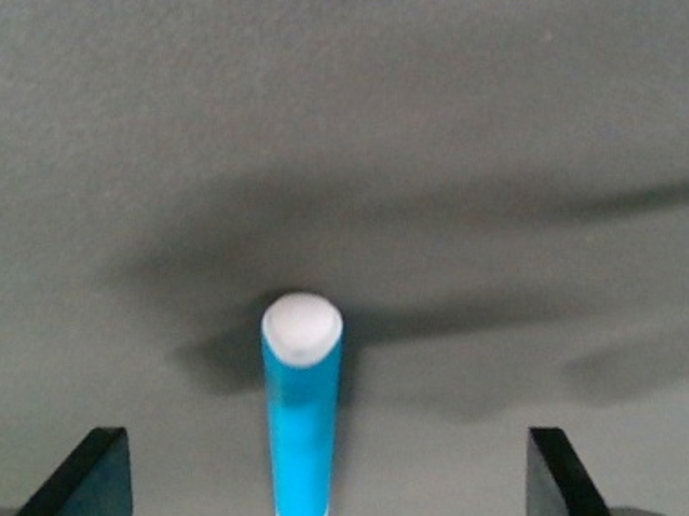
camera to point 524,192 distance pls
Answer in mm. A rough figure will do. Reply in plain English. Around 119 millimetres.
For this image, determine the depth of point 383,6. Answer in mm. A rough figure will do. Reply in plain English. It's 93 millimetres away.
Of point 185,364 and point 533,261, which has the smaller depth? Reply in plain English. Point 533,261 is the nearer one.
